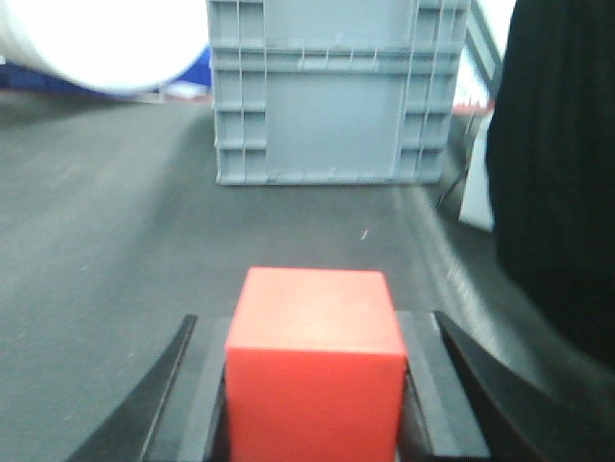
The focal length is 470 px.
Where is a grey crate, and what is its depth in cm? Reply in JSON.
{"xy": [332, 91], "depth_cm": 77.9}
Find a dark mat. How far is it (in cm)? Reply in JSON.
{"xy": [107, 250], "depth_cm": 62.4}
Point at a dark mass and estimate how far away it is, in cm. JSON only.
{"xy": [557, 164], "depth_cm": 35.8}
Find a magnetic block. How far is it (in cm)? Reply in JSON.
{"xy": [314, 361], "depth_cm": 8.9}
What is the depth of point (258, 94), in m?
0.768
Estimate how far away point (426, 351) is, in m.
0.100
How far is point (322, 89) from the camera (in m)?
0.775
